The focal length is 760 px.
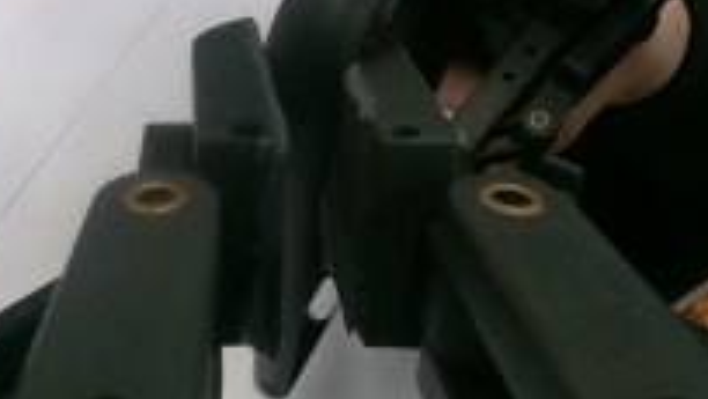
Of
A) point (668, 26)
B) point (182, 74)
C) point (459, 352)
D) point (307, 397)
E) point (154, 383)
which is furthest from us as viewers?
point (182, 74)

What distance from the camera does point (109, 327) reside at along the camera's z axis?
6.2cm

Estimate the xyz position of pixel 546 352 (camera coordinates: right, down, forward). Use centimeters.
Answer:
(1.5, 1.2, 6.4)

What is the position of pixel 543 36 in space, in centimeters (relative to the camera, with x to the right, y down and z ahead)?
(5.2, -4.6, 21.9)

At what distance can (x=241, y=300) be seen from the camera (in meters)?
0.089

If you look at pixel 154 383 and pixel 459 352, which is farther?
pixel 459 352

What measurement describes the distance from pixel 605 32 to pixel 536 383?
17.3 cm

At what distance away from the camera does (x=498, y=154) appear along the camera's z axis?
21.5 centimetres

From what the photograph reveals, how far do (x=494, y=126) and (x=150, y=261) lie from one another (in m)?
0.155

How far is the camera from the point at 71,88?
365mm

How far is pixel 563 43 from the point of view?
0.220m

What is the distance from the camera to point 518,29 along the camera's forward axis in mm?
234

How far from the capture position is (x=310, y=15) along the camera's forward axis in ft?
0.340

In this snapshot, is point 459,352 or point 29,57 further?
point 29,57

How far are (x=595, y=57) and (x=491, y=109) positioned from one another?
3.3cm

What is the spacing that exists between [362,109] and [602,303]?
0.124ft

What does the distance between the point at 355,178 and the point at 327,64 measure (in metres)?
0.019

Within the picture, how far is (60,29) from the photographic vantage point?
1.275 ft

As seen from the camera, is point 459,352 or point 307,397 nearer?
point 459,352

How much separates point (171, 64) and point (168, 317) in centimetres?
36.8

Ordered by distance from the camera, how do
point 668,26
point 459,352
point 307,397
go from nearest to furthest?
point 459,352, point 668,26, point 307,397

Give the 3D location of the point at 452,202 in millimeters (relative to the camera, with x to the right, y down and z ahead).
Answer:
(10, 0, 83)

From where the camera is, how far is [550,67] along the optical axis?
218mm
